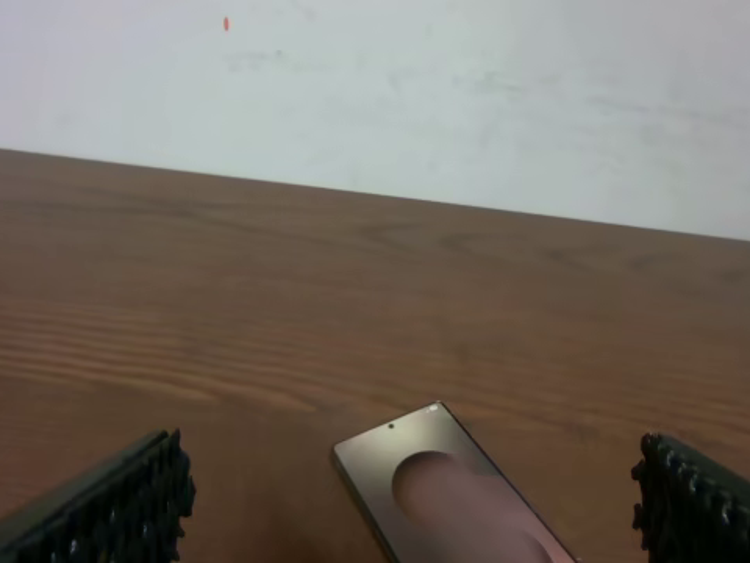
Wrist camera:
Relative to the camera, the phone at (447, 513) sits at a depth of 26.0 cm.
To line the gripper up with the phone at (447, 513), it needs to move 1.2 cm right.
